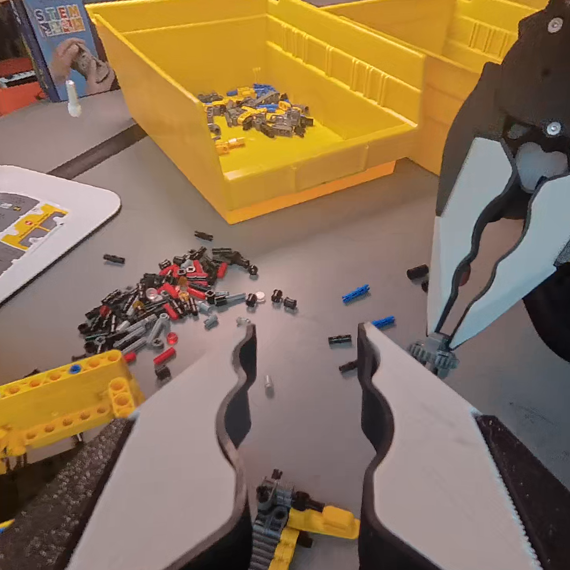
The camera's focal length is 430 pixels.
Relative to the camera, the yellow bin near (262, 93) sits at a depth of 62.6 centimetres.
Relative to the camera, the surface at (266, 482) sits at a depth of 19.4 centimetres.
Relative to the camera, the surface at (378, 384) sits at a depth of 10.1 centimetres.
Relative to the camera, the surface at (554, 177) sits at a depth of 21.0 centimetres.
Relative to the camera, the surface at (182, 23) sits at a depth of 56.8 centimetres.
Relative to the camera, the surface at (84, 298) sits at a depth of 33.6 centimetres.
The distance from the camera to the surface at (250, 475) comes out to 22.1 centimetres.
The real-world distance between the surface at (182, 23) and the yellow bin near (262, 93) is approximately 11.3 centimetres.
